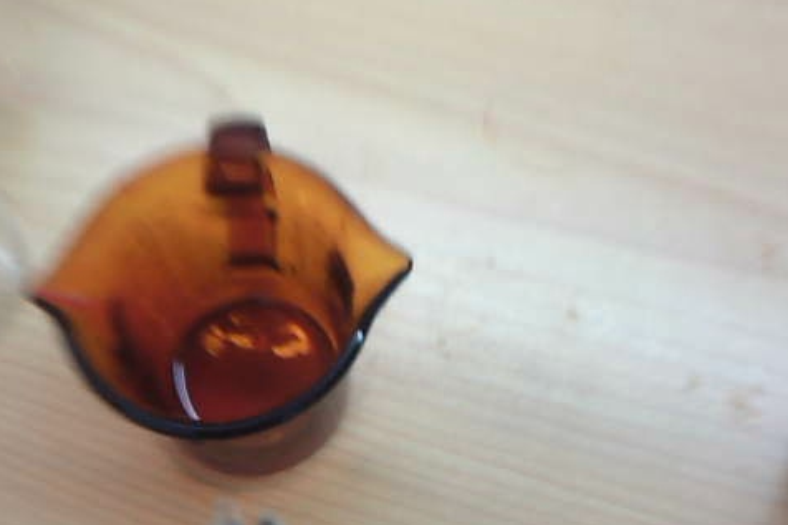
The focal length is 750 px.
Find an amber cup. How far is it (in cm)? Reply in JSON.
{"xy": [217, 297], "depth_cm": 19.9}
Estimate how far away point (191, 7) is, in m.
0.249
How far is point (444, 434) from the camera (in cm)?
19.0
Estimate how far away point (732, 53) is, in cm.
23.4
